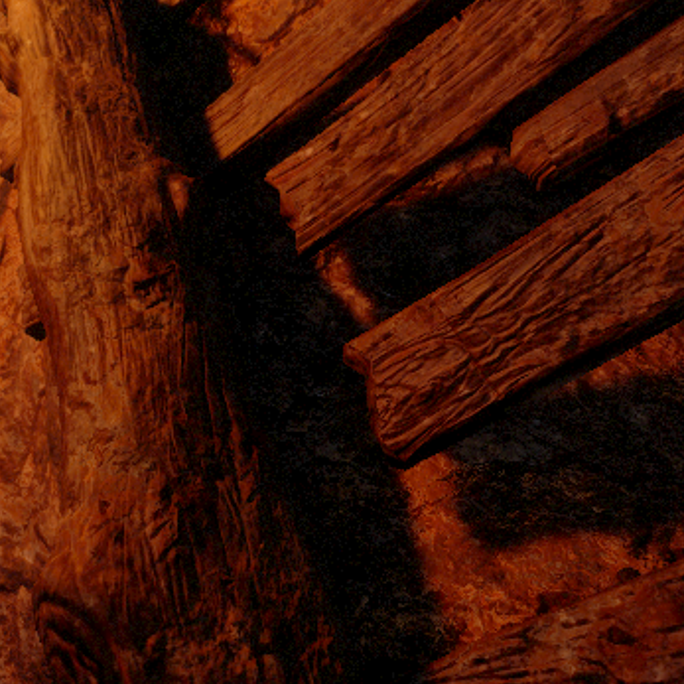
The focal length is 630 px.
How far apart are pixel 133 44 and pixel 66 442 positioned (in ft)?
3.52

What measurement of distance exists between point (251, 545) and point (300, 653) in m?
0.15

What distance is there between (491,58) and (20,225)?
980 mm

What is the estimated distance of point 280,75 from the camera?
148 centimetres

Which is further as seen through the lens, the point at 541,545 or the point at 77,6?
the point at 77,6

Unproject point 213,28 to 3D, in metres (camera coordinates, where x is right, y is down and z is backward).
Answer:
(-0.40, -0.96, -1.85)

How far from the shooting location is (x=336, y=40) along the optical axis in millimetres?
1423

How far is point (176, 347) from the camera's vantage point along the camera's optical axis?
1032mm

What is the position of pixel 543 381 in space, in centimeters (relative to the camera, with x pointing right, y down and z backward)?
(31, 6, -104)

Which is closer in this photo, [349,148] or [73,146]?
[73,146]

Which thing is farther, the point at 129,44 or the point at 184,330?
the point at 129,44

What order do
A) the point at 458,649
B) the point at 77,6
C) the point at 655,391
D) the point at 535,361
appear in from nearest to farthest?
the point at 458,649
the point at 535,361
the point at 655,391
the point at 77,6

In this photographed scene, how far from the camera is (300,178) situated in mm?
1373

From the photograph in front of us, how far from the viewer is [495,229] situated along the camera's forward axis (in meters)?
1.42

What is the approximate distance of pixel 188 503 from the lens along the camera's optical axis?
0.87 metres

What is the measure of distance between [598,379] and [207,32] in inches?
58.4

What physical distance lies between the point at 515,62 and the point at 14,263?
2089 mm

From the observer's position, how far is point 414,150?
49.4 inches

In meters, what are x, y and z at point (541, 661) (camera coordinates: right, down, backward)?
(0.26, 0.42, -0.90)

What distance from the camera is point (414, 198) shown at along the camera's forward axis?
1501mm

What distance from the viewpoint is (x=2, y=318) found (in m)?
2.35

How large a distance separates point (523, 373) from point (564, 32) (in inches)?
25.2

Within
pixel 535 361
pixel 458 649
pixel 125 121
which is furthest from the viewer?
pixel 125 121
